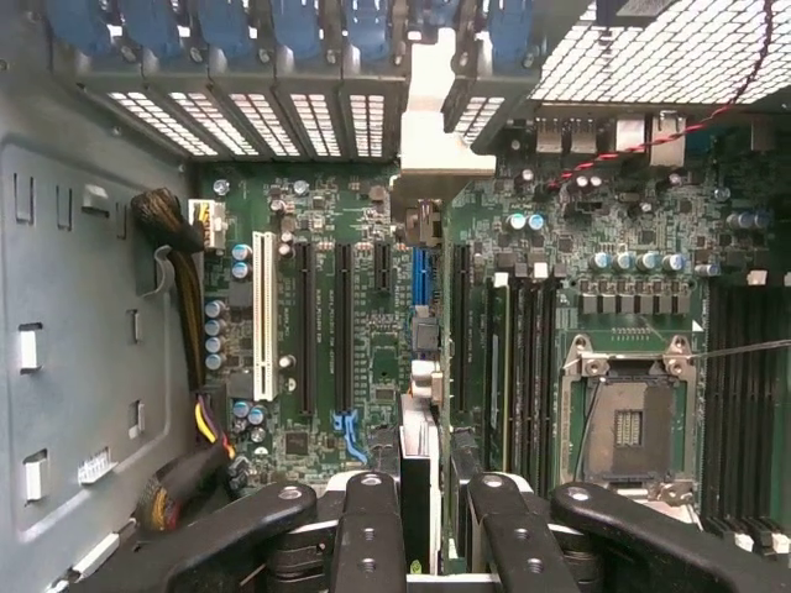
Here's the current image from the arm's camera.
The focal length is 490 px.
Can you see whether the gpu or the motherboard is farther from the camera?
motherboard
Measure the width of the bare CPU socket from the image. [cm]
4.6
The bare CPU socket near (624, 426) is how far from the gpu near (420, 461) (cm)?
18.2
